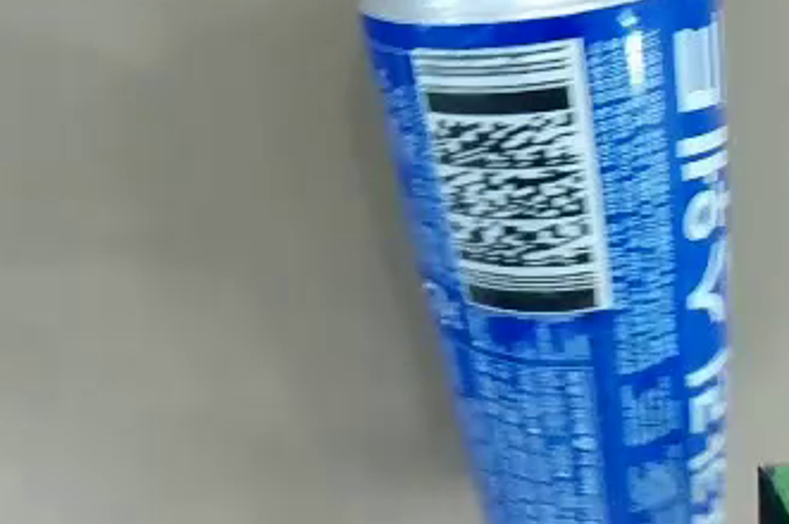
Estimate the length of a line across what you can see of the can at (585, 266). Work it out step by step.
Real size ~ 4.8 cm
Edges: (428, 298), (725, 238)
Size in pixels = sqrt((725 - 428)**2 + (298 - 238)**2) = 303 px
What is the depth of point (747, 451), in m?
0.220
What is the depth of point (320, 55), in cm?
15.6
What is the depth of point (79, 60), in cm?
15.0
